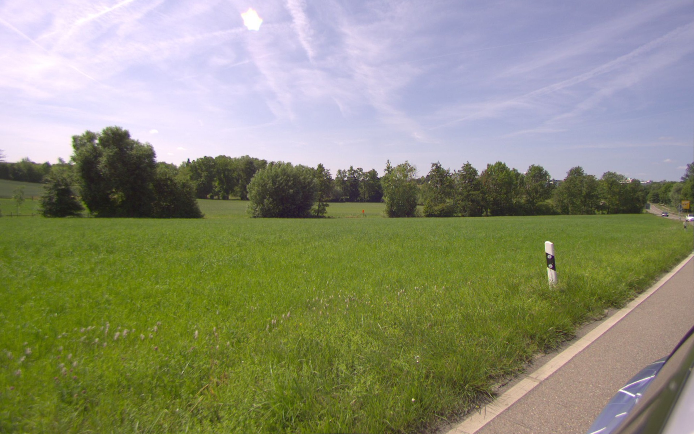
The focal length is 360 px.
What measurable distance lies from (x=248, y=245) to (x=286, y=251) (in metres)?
1.71

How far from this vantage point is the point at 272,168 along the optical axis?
71403 millimetres

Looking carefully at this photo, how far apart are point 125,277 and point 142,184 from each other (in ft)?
180

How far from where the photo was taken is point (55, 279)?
227 inches

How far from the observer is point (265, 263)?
769 centimetres

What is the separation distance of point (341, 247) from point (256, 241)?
367 cm

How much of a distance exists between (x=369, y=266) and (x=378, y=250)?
9.34ft

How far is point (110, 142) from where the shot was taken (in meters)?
54.0

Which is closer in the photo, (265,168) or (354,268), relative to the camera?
(354,268)

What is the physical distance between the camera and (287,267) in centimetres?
772

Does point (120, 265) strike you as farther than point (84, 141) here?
No

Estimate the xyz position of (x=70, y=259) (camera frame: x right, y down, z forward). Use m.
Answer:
(-6.35, 1.04, 8.38)

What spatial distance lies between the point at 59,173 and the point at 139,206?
1081 centimetres

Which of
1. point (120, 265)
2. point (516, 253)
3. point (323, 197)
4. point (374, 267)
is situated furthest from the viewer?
point (323, 197)

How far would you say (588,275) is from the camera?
7.05m

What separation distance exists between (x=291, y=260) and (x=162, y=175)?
59139 millimetres

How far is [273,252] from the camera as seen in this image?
1010 centimetres

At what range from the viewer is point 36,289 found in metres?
5.23

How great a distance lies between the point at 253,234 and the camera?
16486 mm

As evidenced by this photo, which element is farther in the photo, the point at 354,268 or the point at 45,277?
the point at 354,268

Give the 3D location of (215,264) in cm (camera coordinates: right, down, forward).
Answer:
(-266, 104, 751)

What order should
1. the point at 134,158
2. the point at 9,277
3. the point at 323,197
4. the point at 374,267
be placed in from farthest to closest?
the point at 323,197, the point at 134,158, the point at 374,267, the point at 9,277

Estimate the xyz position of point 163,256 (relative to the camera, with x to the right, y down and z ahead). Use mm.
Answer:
(-4604, 1069, 9232)
